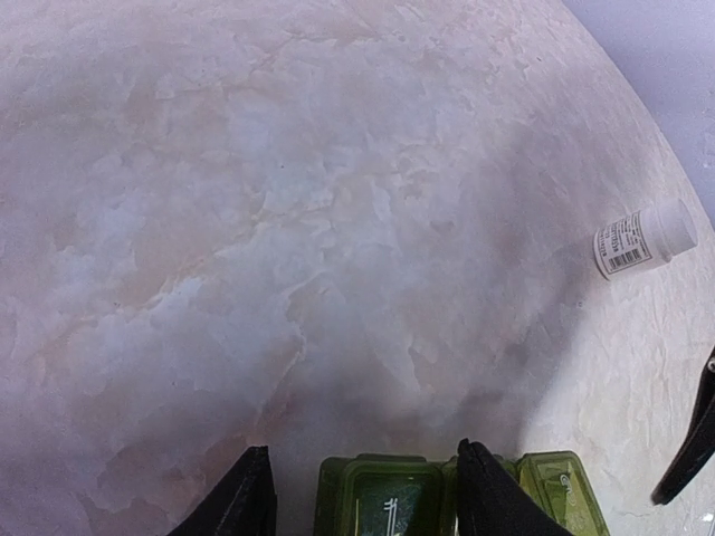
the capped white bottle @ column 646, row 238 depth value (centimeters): 17
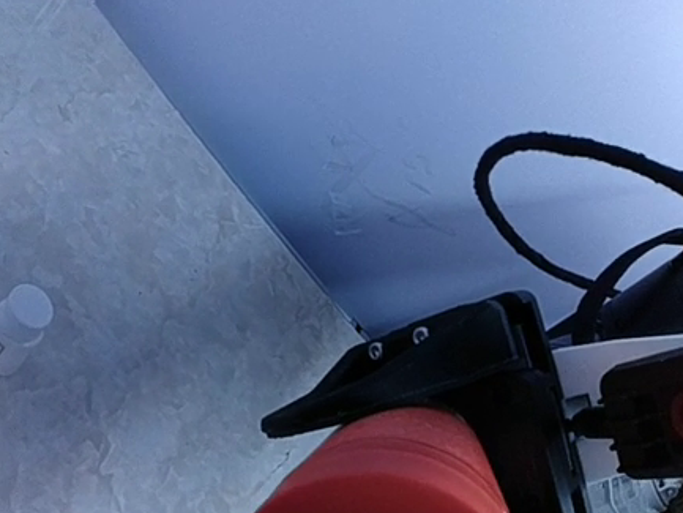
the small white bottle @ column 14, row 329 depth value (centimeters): 27
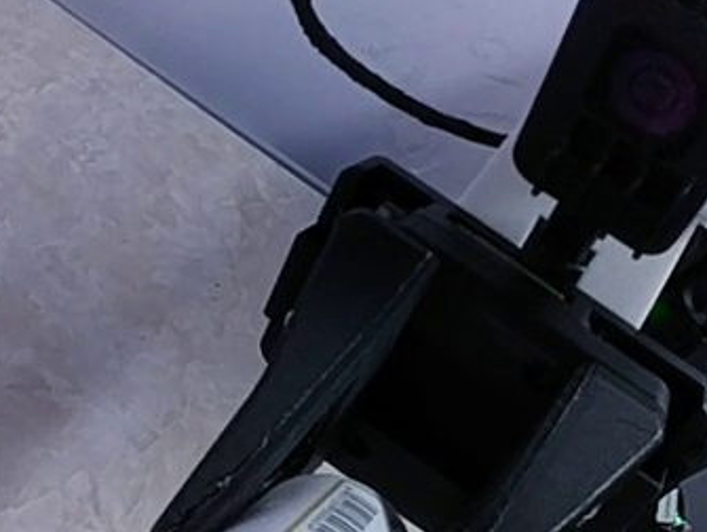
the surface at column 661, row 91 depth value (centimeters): 11
